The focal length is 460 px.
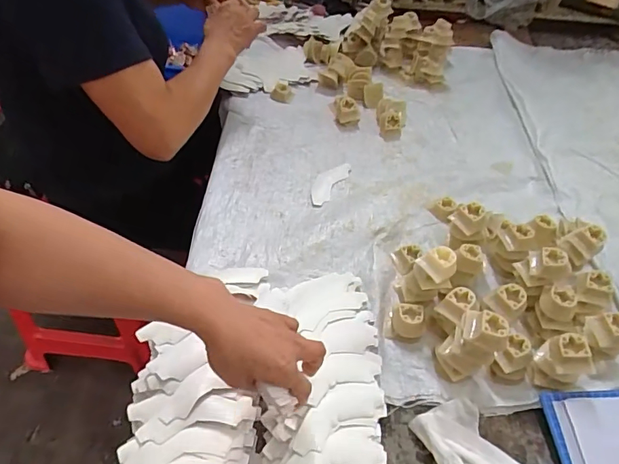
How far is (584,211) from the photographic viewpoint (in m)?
0.78

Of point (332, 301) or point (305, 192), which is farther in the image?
point (305, 192)

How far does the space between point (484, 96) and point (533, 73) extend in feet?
0.59

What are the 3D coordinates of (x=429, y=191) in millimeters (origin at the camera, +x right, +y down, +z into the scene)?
(206, -69, 780)

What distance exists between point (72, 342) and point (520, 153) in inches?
42.41

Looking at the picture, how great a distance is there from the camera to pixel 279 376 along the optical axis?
0.39 meters

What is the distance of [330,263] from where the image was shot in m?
0.67

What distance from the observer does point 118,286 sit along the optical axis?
0.33m

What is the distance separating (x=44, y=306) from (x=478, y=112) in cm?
94.2

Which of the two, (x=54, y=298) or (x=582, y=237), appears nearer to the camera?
(x=54, y=298)

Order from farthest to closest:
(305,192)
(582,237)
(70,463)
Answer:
(70,463) > (305,192) > (582,237)

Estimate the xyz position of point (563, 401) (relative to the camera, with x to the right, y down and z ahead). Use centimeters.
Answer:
(29.2, 19.6, 52.7)

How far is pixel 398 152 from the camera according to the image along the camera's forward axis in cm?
87.4

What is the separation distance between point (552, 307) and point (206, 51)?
2.076ft

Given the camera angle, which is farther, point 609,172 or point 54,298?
point 609,172

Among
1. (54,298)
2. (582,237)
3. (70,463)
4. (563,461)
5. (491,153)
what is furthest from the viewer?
(70,463)

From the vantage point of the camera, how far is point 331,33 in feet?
3.66

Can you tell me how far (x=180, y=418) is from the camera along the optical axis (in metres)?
0.47

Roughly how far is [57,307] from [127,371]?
38.75 inches

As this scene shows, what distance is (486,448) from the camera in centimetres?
48.6

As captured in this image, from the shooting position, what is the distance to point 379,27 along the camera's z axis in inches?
41.91

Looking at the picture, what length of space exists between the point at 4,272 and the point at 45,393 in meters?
1.06

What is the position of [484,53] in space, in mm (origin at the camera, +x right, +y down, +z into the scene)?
(441, -449, 1153)
